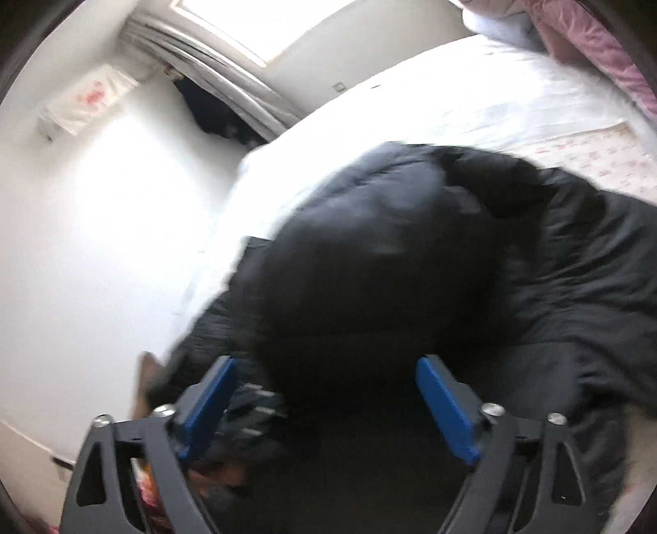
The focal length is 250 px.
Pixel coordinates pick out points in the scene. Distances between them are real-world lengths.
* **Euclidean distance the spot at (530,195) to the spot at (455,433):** 0.28 m
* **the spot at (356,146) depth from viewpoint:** 0.66 m
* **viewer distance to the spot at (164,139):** 1.53 m
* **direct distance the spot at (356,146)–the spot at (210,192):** 1.69 m
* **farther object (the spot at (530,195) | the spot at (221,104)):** the spot at (221,104)
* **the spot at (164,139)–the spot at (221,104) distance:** 0.59 m
